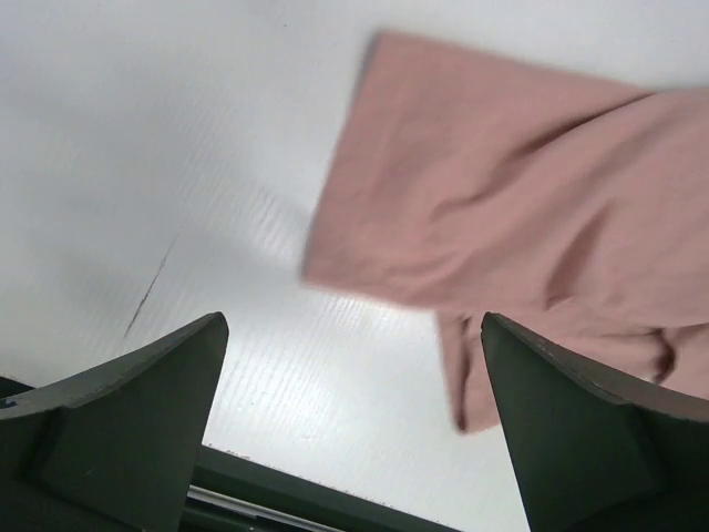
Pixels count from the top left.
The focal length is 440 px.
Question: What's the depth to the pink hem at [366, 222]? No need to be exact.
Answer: ~26 centimeters

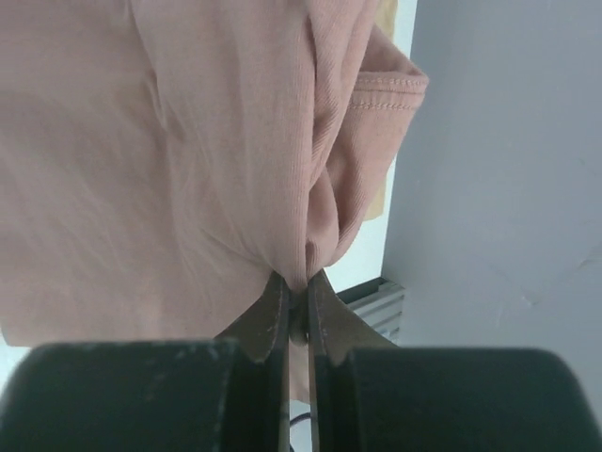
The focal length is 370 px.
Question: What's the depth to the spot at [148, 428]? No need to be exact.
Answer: ~3 centimeters

